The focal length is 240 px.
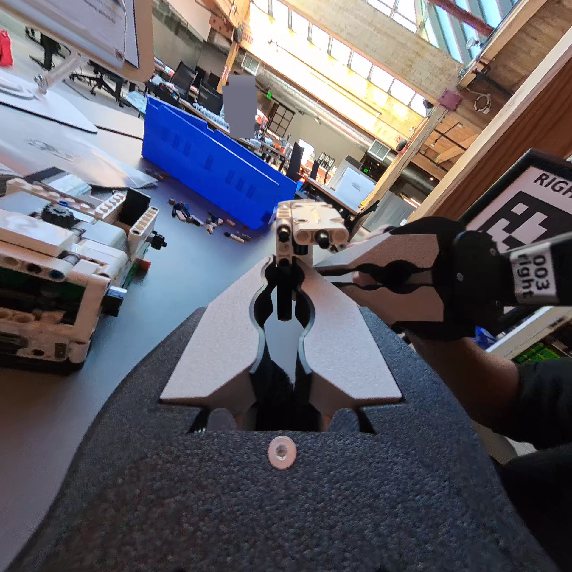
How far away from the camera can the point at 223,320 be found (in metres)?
0.09

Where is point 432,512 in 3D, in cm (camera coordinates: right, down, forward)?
(2.6, 4.0, 4.2)

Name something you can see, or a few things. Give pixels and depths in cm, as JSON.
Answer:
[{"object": "part-built white truck", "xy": [46, 278], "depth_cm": 11.2}, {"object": "small white lego sub-assembly", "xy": [311, 227], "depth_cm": 11.0}, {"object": "blue bin", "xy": [210, 167], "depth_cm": 44.7}]

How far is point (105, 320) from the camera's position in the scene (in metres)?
0.17

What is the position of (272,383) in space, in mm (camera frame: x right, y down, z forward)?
(-11, 82, 201)

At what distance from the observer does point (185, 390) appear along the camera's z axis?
0.215ft

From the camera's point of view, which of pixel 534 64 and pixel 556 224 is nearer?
pixel 556 224

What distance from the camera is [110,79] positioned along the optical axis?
4041 mm

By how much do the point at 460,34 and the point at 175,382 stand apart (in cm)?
609.4

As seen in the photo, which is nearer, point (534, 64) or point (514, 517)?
point (514, 517)

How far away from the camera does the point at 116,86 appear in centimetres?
394.7

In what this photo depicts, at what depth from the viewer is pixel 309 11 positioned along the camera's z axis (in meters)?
4.20

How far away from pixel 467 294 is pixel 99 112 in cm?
77.1

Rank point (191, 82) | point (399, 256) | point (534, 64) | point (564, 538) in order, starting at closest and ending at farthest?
point (399, 256) < point (564, 538) < point (534, 64) < point (191, 82)

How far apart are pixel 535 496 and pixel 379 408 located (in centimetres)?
32.0

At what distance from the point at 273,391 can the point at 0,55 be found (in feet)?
14.36

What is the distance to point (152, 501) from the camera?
4.3 centimetres

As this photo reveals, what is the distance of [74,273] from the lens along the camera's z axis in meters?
0.12
